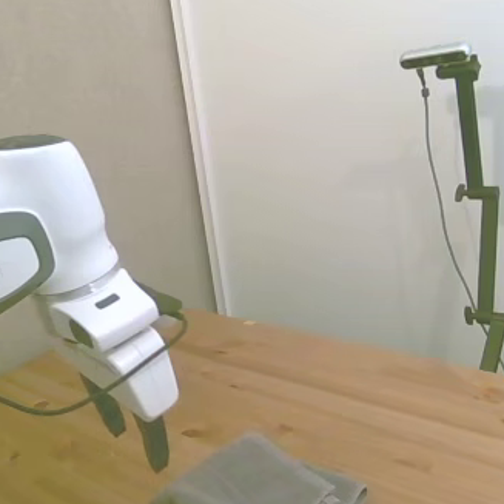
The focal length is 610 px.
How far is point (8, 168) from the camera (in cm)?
48.8
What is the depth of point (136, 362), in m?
0.52
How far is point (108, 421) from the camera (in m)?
0.68
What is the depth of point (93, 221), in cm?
53.4
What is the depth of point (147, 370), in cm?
52.8
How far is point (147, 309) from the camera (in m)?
0.53
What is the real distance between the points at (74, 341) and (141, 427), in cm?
10.7
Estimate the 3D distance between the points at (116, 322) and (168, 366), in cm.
6.4
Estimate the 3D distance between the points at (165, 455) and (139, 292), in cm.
19.0
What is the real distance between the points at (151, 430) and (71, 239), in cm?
21.0
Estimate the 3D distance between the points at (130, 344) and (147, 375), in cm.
3.1
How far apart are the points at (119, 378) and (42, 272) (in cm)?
12.7
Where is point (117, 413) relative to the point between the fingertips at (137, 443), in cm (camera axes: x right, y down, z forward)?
-2.7, -2.5, 2.4
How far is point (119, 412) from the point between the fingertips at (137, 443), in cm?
4.4
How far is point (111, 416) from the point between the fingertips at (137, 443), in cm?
4.4
